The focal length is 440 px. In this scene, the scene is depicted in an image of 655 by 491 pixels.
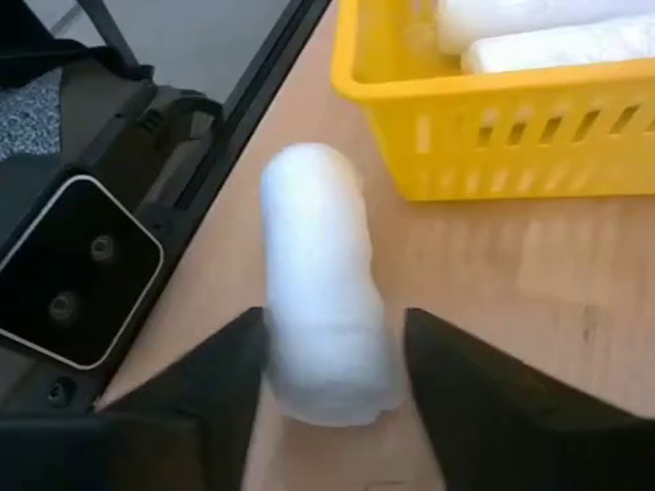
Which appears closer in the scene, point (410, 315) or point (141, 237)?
point (410, 315)

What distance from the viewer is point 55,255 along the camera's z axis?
110mm

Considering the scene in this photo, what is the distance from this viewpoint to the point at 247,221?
6.15 inches

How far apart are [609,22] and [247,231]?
5.17 inches

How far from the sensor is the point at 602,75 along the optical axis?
0.295 ft

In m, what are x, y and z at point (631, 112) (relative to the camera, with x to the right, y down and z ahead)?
(0.066, -0.029, 0.100)

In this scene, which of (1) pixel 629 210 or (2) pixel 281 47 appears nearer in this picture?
(1) pixel 629 210

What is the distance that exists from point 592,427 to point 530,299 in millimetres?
78

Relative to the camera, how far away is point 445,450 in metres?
0.087

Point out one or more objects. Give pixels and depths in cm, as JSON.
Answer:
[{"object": "white roll", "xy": [325, 278], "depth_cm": 11.4}]

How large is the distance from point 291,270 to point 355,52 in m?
0.056

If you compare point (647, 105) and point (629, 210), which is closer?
point (647, 105)

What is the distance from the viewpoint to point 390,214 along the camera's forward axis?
14.7cm

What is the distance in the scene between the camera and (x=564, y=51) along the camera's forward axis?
137 millimetres

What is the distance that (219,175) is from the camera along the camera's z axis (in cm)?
17.1

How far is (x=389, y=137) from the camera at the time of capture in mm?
112

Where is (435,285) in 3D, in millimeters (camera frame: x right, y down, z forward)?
(32, 12, 133)

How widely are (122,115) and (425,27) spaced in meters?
0.119
